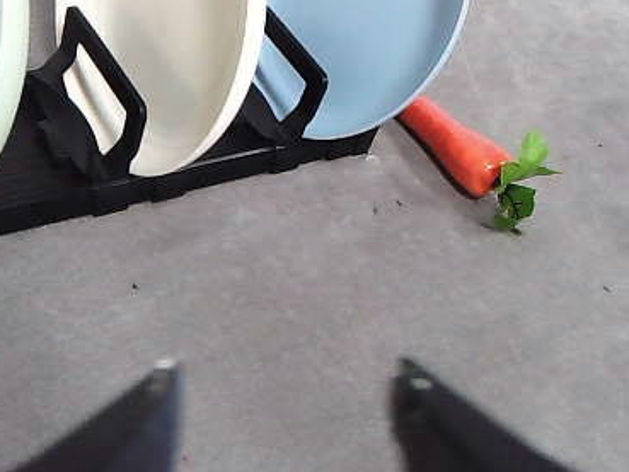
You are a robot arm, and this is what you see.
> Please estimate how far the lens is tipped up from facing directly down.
46 degrees
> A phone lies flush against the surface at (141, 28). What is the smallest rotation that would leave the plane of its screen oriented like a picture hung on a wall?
23 degrees
